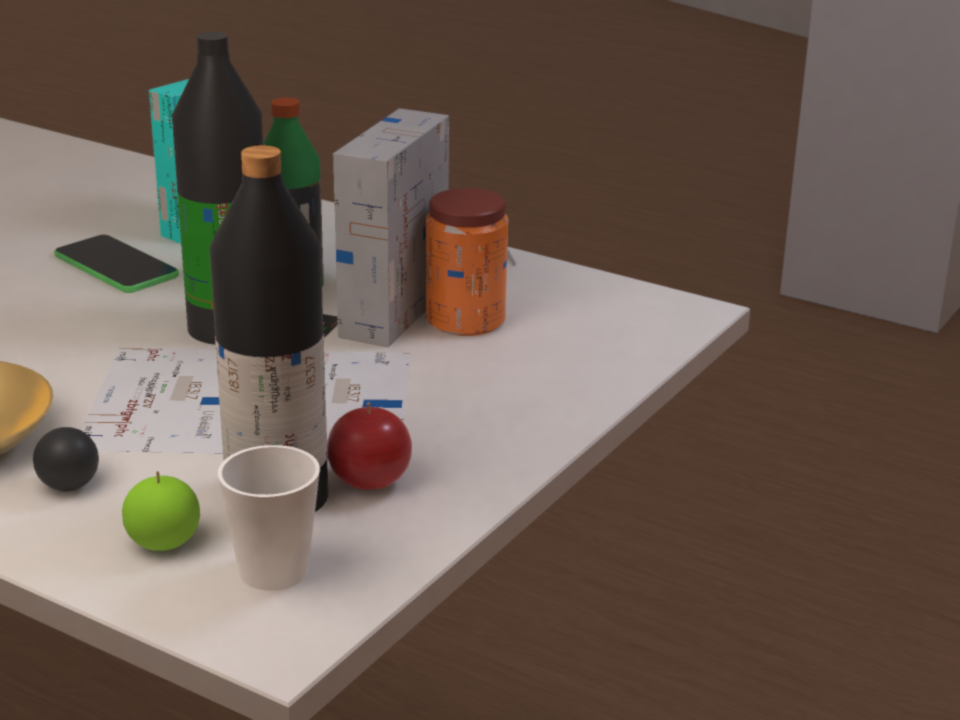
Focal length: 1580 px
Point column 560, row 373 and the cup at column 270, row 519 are 46 cm apart.
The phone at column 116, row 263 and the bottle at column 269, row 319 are 61 cm apart.
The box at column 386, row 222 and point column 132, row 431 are 32 cm apart.
